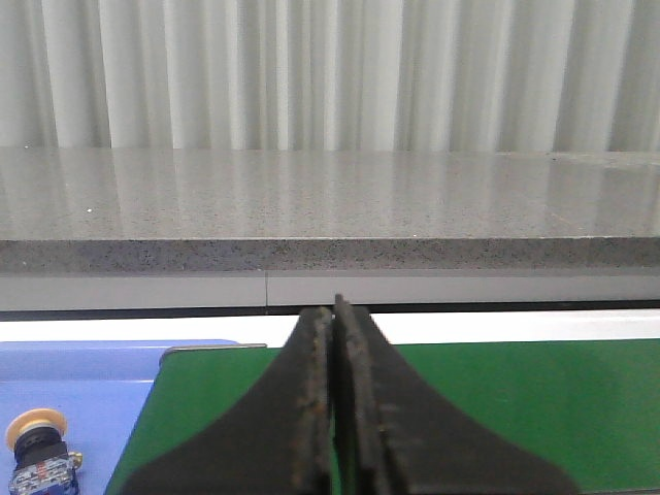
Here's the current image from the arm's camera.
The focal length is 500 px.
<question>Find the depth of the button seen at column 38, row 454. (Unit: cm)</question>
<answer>Estimated at 34.0 cm.</answer>
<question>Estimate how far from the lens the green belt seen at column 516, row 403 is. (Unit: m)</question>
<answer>I'd say 0.334 m.</answer>
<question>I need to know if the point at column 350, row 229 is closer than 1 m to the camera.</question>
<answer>Yes</answer>
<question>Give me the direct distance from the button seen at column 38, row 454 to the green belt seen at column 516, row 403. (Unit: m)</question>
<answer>Approximately 0.319 m.</answer>
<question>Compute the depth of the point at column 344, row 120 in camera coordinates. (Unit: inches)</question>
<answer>Its depth is about 43.5 in.</answer>
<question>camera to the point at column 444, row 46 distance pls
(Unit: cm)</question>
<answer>Its depth is about 105.7 cm.</answer>
